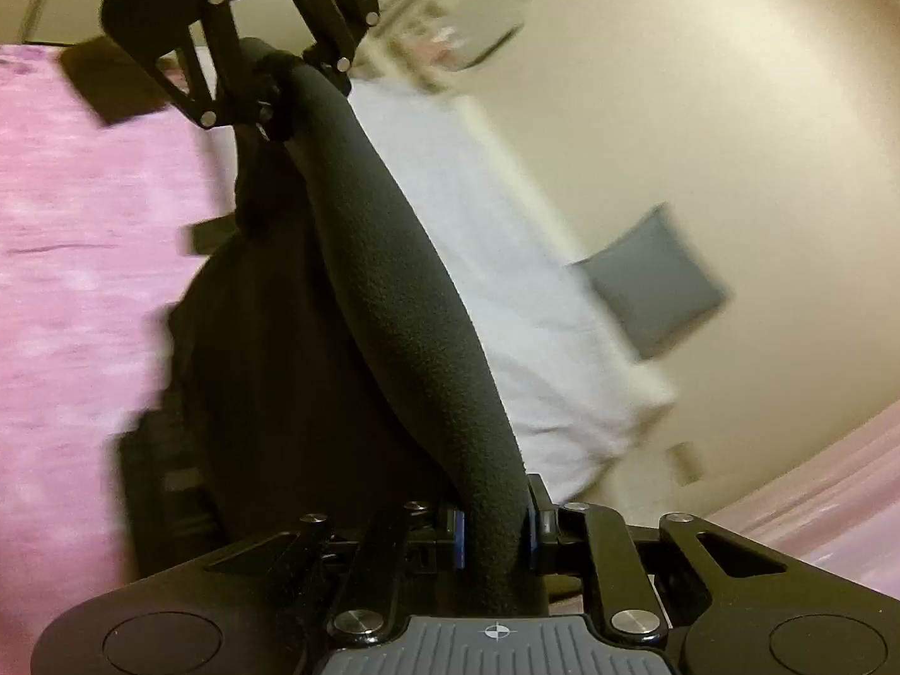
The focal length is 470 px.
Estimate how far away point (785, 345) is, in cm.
141.9
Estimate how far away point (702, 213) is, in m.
1.506
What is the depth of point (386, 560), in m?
0.075
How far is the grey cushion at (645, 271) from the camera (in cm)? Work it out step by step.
Real size ~ 41.7 cm
Endpoints: (621, 236), (687, 331)
Apparent size = sqrt((687 - 621)**2 + (331 - 236)**2) = 116 px
Distance = focal length * real size / apparent size = 470 * 41.7 / 116 = 169.0 cm
